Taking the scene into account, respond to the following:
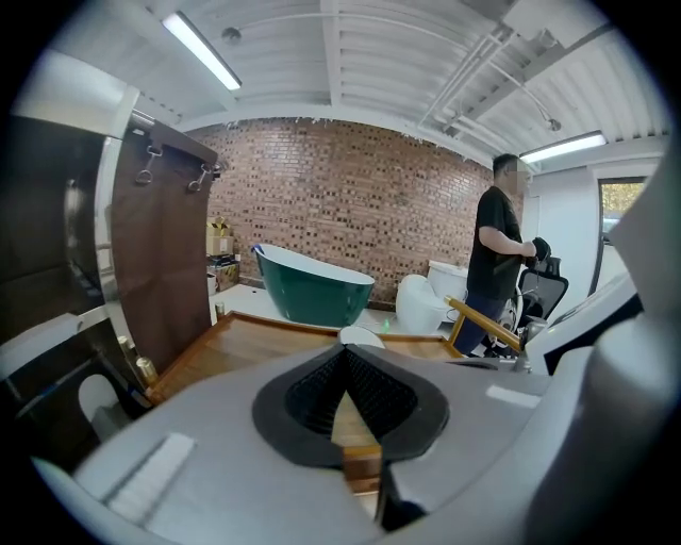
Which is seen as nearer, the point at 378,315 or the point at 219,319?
the point at 219,319

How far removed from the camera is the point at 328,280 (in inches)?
54.35

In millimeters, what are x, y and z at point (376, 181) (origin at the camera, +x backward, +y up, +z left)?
(-1863, 1091, -437)

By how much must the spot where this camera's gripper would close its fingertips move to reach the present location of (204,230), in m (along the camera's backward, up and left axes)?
(-0.219, 0.148, 0.353)

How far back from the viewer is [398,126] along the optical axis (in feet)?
5.522

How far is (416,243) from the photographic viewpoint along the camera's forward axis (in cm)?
201.5

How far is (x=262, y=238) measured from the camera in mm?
2010

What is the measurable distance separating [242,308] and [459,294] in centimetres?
253.1

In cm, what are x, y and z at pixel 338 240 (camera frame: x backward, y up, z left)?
(-200.9, 35.1, 3.3)

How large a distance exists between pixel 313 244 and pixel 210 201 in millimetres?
1754

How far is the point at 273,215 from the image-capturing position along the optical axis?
1.951 m

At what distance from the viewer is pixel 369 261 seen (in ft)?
6.767

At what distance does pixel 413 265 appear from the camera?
2.077m

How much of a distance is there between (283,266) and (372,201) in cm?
134.6

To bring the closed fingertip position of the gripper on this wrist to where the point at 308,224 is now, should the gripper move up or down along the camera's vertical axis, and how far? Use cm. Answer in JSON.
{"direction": "up", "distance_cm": 60.7}

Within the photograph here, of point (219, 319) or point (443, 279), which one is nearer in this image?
point (219, 319)

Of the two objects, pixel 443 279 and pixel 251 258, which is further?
pixel 251 258

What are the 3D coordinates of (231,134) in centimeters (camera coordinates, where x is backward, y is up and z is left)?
(-170.4, 200.0, 165.0)

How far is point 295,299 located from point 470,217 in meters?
2.588

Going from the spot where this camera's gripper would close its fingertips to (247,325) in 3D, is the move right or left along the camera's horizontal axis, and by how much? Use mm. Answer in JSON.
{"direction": "left", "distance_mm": 246}

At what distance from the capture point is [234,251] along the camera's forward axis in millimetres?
2050

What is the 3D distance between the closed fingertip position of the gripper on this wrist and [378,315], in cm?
207.3

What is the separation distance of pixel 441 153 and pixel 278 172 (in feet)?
7.371

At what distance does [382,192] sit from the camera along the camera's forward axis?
74.37 inches

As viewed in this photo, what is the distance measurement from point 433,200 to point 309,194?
1.645m
